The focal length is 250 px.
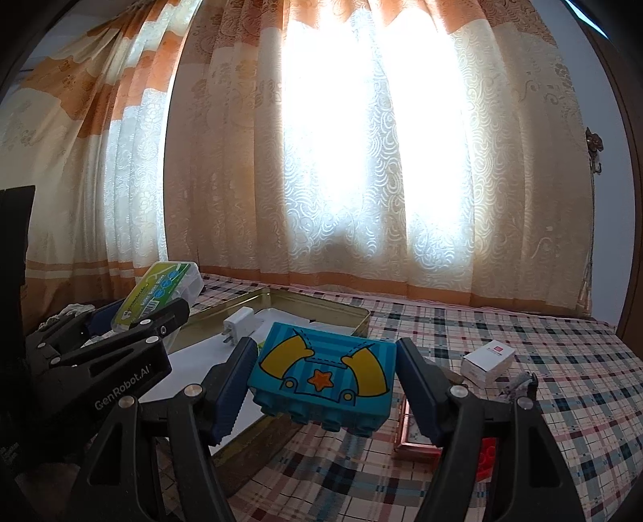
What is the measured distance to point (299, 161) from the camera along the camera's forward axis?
0.491 metres

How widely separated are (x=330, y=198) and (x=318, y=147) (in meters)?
0.116

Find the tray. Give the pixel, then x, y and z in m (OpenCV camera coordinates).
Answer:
[321, 304], at (-0.004, 0.042, 0.376)

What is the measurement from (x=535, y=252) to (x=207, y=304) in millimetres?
694

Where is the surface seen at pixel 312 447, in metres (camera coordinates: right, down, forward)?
(-0.010, 0.144, 0.173)

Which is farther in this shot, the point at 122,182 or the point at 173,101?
the point at 122,182

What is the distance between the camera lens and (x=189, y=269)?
0.173 meters

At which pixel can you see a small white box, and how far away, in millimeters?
[489,361], 235 millimeters

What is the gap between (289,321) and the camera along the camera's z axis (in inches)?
15.20

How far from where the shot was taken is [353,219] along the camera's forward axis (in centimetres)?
52.0

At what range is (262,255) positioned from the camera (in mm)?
596

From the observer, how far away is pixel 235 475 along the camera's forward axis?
122mm

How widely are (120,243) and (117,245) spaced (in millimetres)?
32

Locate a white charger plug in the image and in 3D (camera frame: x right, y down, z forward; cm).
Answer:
(240, 324), at (-11.4, 6.4, 31.8)

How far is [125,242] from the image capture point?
0.727 meters

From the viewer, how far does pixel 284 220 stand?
54.3 cm

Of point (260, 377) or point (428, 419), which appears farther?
point (260, 377)

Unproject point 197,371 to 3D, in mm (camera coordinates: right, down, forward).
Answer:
(-151, 113, 251)

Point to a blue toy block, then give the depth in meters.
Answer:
[326, 373], 0.102 meters

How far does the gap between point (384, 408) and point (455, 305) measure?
0.452m
